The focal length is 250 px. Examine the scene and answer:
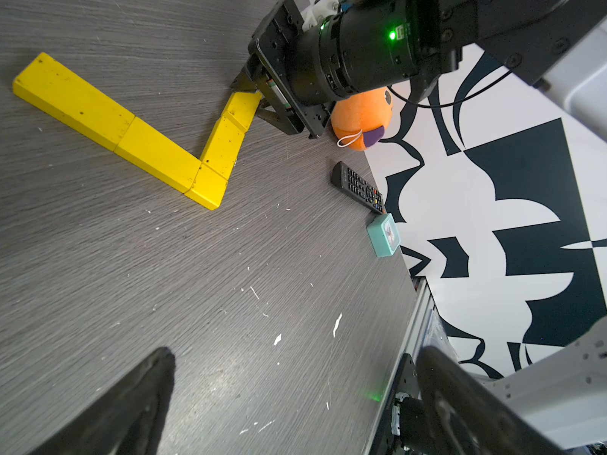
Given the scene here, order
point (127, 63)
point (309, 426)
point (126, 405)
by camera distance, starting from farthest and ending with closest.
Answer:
1. point (309, 426)
2. point (127, 63)
3. point (126, 405)

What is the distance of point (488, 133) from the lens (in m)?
0.471

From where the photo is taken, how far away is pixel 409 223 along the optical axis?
616mm

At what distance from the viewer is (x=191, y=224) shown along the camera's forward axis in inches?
9.06

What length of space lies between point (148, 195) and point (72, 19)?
13.8cm

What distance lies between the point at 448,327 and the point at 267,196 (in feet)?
2.012

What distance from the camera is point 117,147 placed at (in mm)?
183

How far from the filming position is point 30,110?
0.158m

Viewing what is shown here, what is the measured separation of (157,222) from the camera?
20.7 cm

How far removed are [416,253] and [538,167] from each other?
0.272 metres

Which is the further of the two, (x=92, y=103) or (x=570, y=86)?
(x=92, y=103)

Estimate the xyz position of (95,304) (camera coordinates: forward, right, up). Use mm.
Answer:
(168, -143, -49)

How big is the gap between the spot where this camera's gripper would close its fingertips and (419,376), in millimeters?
49

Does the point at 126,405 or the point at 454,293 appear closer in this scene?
the point at 126,405

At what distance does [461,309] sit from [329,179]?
472 millimetres

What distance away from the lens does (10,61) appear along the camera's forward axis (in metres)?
0.155

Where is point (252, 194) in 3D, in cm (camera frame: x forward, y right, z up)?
(29.1, -5.9, 3.6)

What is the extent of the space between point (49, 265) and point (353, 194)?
0.378 meters

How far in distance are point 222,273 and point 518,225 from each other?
0.552 meters

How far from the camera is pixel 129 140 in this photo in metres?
0.188

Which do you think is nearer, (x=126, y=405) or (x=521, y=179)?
(x=126, y=405)

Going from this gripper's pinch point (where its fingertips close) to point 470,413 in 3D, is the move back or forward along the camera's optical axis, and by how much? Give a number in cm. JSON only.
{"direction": "back", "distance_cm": 2.3}

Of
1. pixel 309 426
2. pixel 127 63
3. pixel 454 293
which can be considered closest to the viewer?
pixel 127 63

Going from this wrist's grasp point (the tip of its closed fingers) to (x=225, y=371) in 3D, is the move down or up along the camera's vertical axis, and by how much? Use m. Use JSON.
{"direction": "down", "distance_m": 0.075}

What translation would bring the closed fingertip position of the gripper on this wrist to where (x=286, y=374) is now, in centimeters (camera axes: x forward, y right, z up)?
(18.8, -1.4, -10.3)

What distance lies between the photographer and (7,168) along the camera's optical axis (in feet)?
0.480

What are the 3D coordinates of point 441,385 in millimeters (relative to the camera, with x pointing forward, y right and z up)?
(86, 44, -48)
